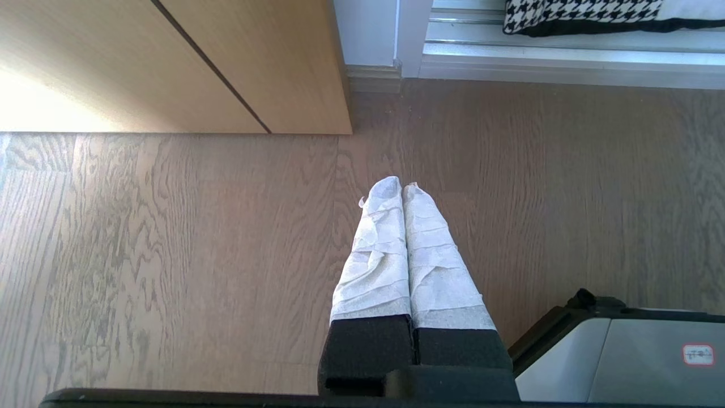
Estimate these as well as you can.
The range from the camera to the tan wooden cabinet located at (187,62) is 45 cm.
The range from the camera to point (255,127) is 67 cm.
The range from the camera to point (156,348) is 68 cm.
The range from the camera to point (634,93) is 72 cm.
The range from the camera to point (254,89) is 52 cm.
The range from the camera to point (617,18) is 57 cm.
